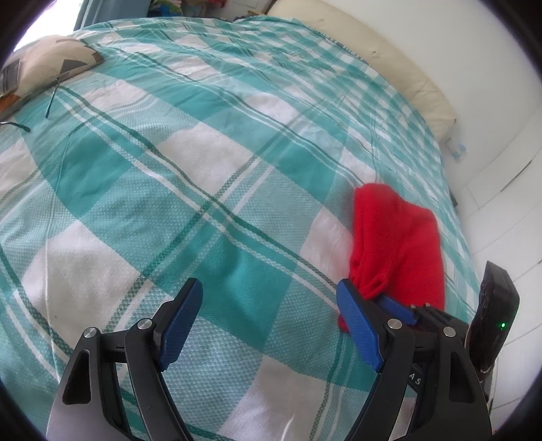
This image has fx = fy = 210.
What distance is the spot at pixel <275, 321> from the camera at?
147 millimetres.

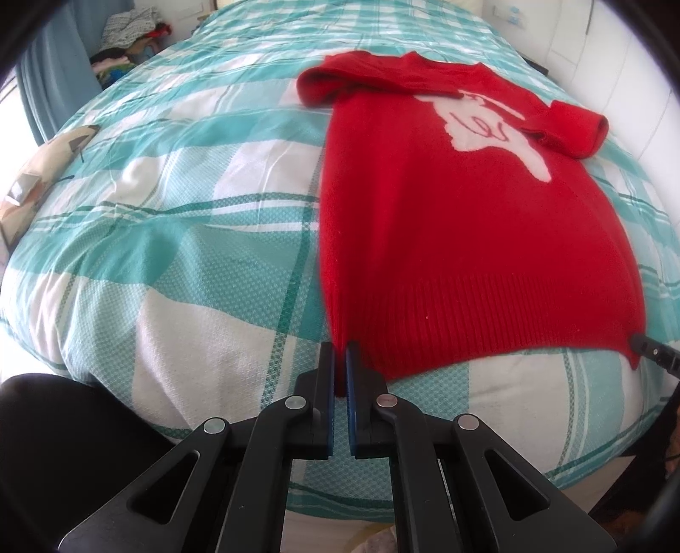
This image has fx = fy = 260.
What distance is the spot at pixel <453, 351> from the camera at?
117 millimetres.

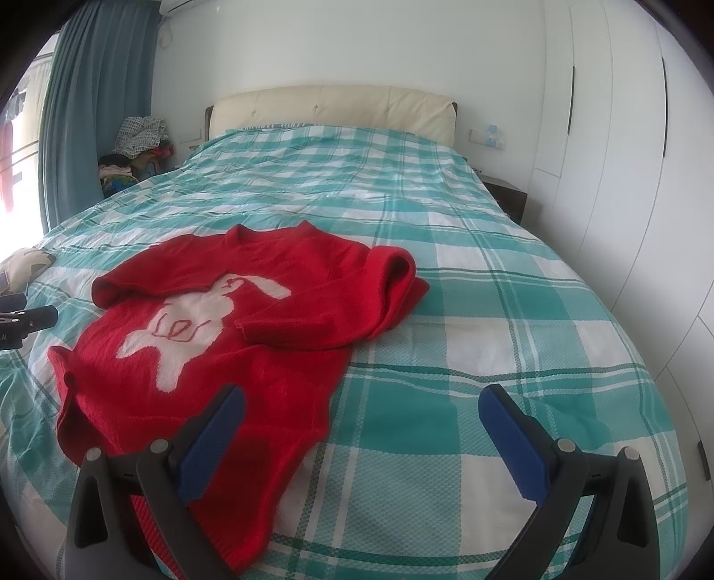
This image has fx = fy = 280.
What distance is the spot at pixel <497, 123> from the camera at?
1377 millimetres.

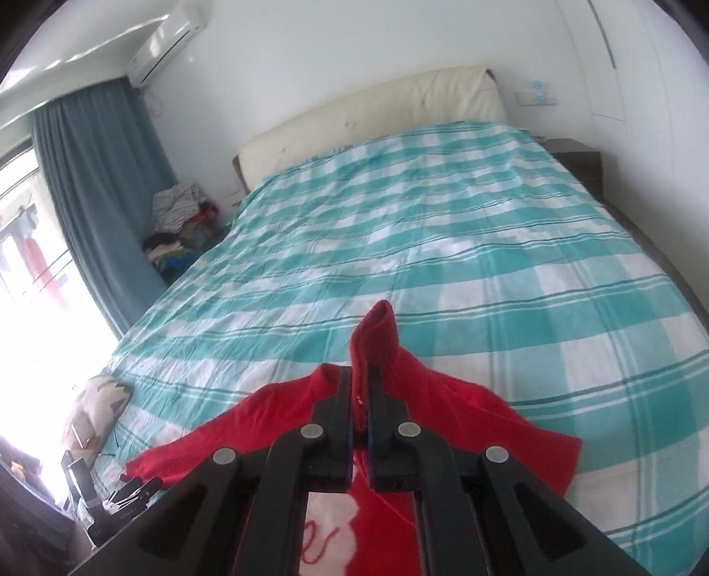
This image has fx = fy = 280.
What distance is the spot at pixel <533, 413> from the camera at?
249 millimetres.

